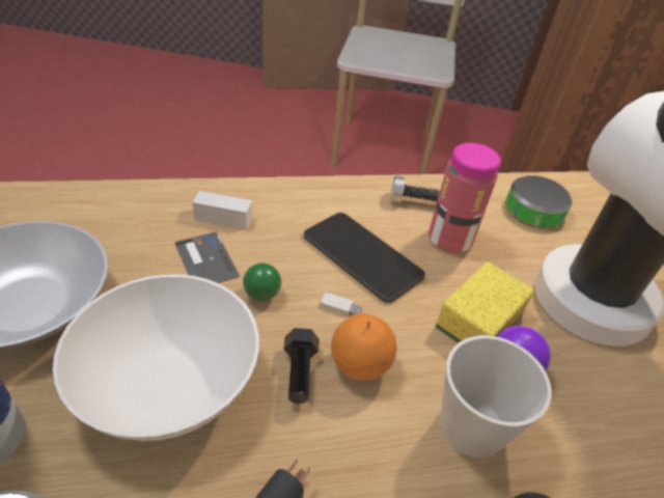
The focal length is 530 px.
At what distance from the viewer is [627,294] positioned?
57.7 centimetres

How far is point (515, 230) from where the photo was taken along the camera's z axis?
2.401ft

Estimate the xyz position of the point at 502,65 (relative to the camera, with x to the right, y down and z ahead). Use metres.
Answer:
(0.857, -0.919, 2.680)

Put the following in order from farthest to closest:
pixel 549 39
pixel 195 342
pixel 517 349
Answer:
pixel 549 39 > pixel 195 342 > pixel 517 349

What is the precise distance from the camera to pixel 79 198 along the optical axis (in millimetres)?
700

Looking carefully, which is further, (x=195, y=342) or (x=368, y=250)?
(x=368, y=250)

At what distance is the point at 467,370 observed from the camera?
1.650 ft

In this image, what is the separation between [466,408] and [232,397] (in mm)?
191

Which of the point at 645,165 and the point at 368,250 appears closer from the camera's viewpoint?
the point at 645,165

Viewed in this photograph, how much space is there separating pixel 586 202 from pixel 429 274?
0.31 m

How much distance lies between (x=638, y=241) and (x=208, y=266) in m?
0.46

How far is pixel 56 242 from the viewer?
1.974 feet

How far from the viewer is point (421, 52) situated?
6.947 feet

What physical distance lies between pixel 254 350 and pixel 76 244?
26.3 cm

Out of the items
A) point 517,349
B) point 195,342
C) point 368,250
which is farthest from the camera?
point 368,250

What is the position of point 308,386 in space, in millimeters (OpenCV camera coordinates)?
(-22, 130, 507)

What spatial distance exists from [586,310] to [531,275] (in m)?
0.10

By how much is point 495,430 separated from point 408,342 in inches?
6.26

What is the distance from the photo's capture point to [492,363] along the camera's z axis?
1.633 feet

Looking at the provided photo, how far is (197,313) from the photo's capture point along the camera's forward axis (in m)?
0.55

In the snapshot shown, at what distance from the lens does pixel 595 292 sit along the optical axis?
589mm

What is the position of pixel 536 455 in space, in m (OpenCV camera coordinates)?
(0.189, 0.191, 0.492)
